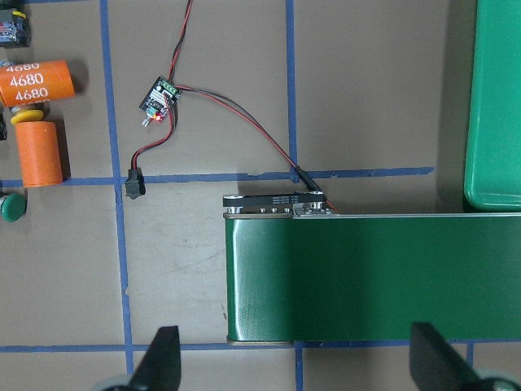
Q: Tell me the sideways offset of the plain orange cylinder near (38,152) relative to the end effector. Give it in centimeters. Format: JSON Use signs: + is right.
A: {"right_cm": -29.7}
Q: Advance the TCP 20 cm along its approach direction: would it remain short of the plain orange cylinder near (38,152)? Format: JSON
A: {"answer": true}
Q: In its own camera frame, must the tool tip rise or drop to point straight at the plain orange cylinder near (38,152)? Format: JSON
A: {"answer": "up"}
